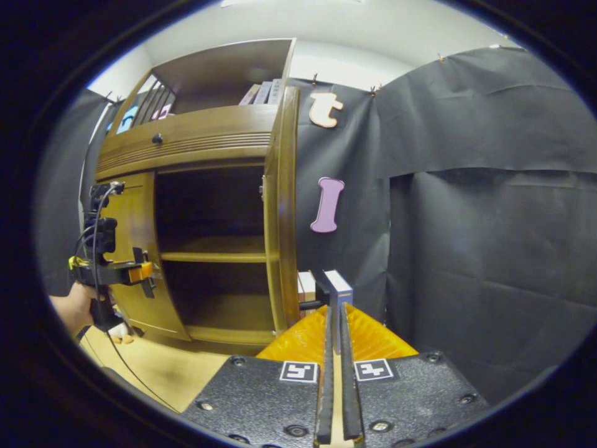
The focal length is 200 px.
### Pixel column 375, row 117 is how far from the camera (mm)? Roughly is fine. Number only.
1038

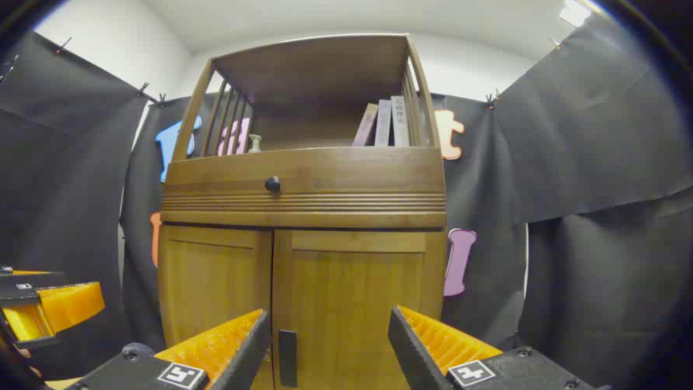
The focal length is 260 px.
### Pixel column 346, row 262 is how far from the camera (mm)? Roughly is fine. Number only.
369

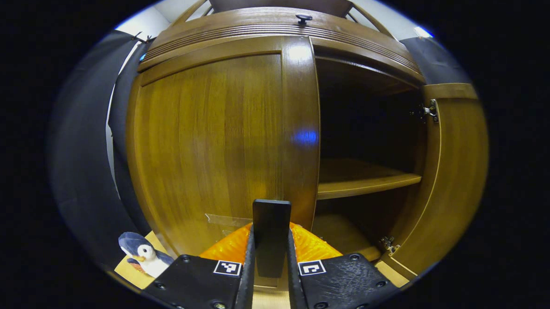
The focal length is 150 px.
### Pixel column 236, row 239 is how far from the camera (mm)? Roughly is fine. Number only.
105

